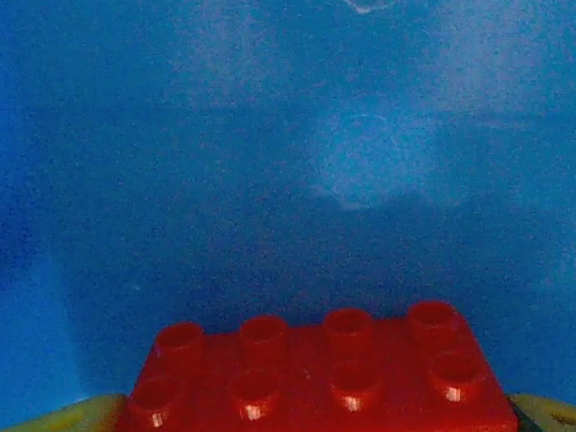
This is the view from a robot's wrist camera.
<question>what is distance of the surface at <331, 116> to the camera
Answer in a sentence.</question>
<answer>The surface at <331, 116> appears at a camera distance of 9.1cm.</answer>
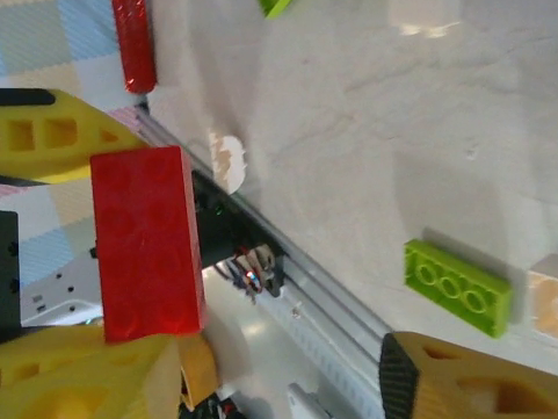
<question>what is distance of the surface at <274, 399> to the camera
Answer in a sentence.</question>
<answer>The surface at <274, 399> appears at a camera distance of 65.9cm.</answer>
